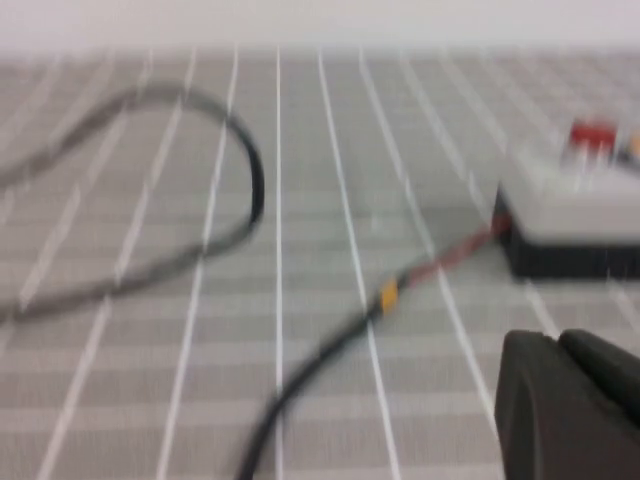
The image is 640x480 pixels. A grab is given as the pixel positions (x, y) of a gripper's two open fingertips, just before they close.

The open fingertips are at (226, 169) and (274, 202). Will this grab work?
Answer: Yes

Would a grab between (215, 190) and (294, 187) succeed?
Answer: Yes

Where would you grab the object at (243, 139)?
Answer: [[231, 191], [273, 180]]

